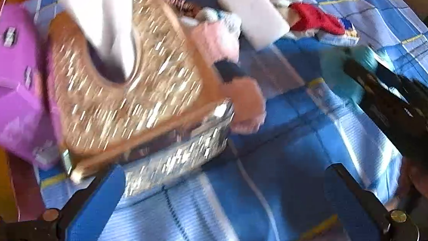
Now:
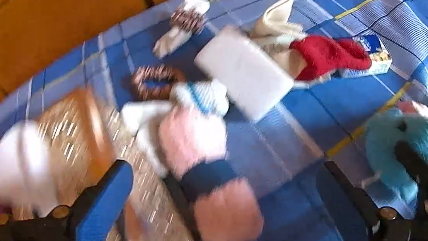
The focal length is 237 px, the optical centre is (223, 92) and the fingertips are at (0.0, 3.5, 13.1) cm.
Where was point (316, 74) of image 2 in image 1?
[306, 27]
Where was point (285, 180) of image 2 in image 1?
[277, 93]
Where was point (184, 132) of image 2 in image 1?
[215, 35]
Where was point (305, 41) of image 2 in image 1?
[301, 4]
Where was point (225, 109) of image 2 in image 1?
[238, 34]
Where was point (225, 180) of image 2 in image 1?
[241, 75]
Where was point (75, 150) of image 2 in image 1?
[151, 11]
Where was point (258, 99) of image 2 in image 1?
[263, 33]
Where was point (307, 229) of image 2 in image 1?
[295, 129]
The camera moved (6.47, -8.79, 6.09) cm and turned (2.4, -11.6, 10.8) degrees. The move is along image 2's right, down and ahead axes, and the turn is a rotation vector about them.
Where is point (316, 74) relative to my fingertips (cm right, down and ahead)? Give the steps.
In image 1: (306, 27)
Lens distortion: too large to triangulate
Depth ≈ 22.5 cm
Right of the camera ≈ 9.3 cm
Down from the camera ≈ -1.8 cm
Offset = (right, down, depth) - fingertips = (9.3, -1.8, 22.5) - (0.0, 3.5, 13.1) = (9.3, -5.3, 9.4) cm
Between the fingers? no
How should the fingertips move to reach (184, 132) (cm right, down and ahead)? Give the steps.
In image 1: (215, 35)
Lens distortion: small
Corrected for the turn = (215, 35) rotated by (-2.4, 11.6, -10.8) degrees = (253, 43)
Parallax in y = 43 - 132 = -89 px
Pixels from centre = 43 - 92 = -49 px
Depth = (focal length · move down - pixels from centre · move ahead) / parallax = (237 · (-8.79) - (-49) · 6.09) / (-89) = (-2083.23 - (-298.41)) / (-89) = -1784.82 / (-89) = 20.1 cm
Right of the camera = (x - centre x) · depth / focal length = (184 - 223) · 20.1 / 237 = -3.3 cm
Down from the camera = (y - centre y) · depth / focal length = (132 - 92) · 20.1 / 237 = 3.4 cm
Offset = (right, down, depth) - fingertips = (-3.3, 3.4, 20.1) - (0.0, 3.5, 13.1) = (-3.3, -0.1, 7.0) cm
Between the fingers? no
